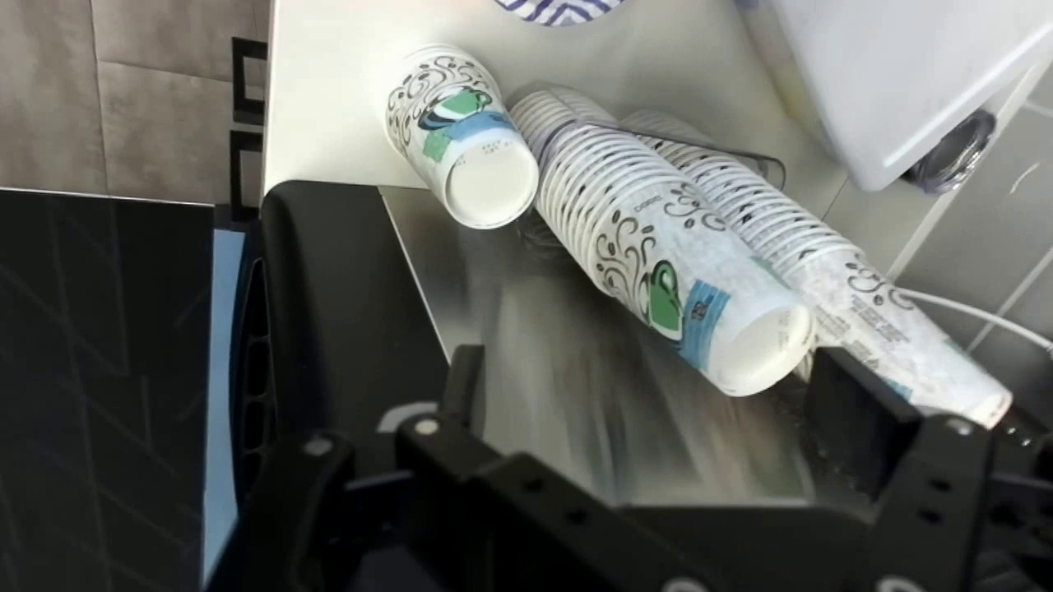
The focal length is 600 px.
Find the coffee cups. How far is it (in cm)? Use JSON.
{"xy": [461, 131], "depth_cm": 34.8}
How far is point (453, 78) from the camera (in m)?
0.387
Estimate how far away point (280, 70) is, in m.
0.407
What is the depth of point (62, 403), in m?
1.474
